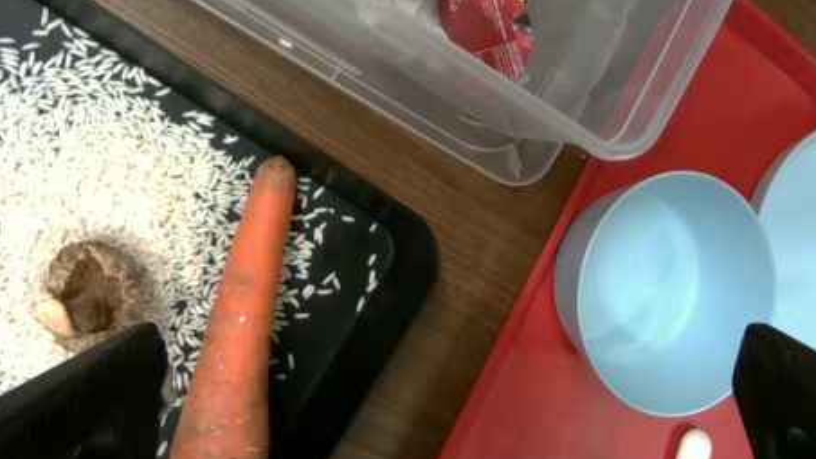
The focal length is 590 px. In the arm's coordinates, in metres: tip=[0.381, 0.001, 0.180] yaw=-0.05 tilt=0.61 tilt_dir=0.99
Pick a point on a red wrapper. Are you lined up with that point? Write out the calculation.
Red wrapper: at (485, 22)
Going straight down, the gripper lands at: (317, 242)
Offset right in the image ≈ 0.062 m
Offset up in the image ≈ 0.097 m
Image right, in the arm's axes = (cos(yaw), sin(yaw)) = (cos(-0.05), sin(-0.05)) = (0.999, -0.050)
Image up, in the arm's axes = (-sin(yaw), cos(yaw)) = (0.050, 0.999)
Move = offset right × image right + offset up × image up = 0.062 × (0.999, -0.050) + 0.097 × (0.050, 0.999) = (0.067, 0.094) m
New position = tip + move = (0.381, 0.001) + (0.067, 0.094) = (0.448, 0.095) m
Length of the move = √(0.067² + 0.094²) = 0.115 m
Lined up (within 0.02 m)? 0.115 ≥ 0.02, so no
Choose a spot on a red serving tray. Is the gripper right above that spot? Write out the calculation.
Red serving tray: at (546, 422)
Going straight down, the gripper lands at: (317, 242)
Offset right in the image ≈ 0.122 m
Offset up in the image ≈ -0.099 m
Image right, in the arm's axes = (cos(yaw), sin(yaw)) = (cos(-0.05), sin(-0.05)) = (0.999, -0.050)
Image up, in the arm's axes = (-sin(yaw), cos(yaw)) = (0.050, 0.999)
Move = offset right × image right + offset up × image up = 0.122 × (0.999, -0.050) + (-0.099) × (0.050, 0.999) = (0.117, -0.105) m
New position = tip + move = (0.381, 0.001) + (0.117, -0.105) = (0.498, -0.104) m
Length of the move = √(0.117² + (-0.105)²) = 0.157 m
Lined up (within 0.02 m)? 0.157 ≥ 0.02, so no
